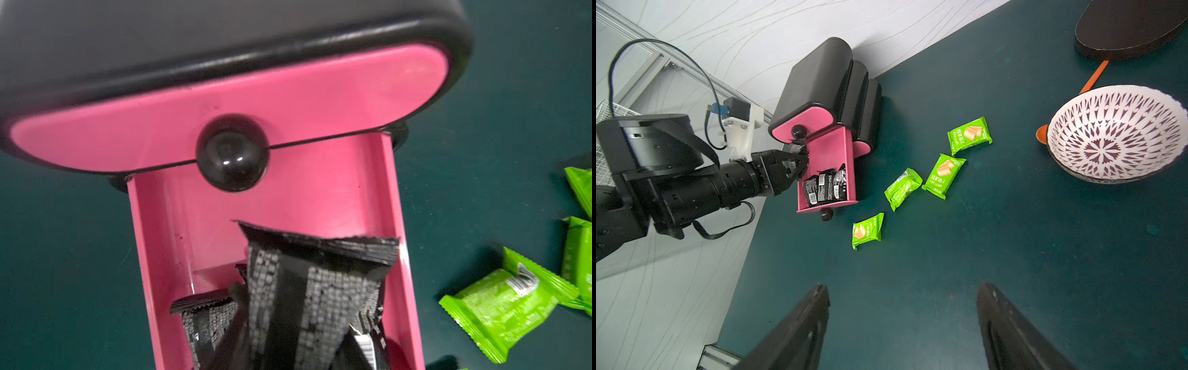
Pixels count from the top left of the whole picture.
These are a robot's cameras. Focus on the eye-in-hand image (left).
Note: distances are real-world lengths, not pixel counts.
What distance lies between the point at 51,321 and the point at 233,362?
0.29m

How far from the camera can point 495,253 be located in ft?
0.72

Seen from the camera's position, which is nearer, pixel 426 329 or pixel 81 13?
pixel 81 13

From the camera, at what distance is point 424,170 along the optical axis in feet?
0.80

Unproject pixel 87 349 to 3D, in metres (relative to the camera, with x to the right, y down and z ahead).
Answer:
(-0.202, 0.148, 0.218)

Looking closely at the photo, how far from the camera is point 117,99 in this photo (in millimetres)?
73

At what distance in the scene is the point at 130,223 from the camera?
24.7 centimetres

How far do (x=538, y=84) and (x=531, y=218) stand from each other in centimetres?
14.6

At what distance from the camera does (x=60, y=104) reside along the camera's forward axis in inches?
2.85

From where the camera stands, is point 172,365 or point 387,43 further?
point 172,365

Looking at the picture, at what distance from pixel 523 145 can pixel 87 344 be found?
47.6 centimetres

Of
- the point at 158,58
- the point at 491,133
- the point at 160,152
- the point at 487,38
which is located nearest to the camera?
the point at 158,58

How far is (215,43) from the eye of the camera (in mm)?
71

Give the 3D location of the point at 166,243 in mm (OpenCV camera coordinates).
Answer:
(-97, 41, 169)

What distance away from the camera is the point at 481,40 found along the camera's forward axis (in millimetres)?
277

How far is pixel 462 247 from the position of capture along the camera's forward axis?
22.2 centimetres

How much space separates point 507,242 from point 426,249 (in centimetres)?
7.5

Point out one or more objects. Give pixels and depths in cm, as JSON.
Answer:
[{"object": "black cookie", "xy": [313, 299], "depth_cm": 6.7}]
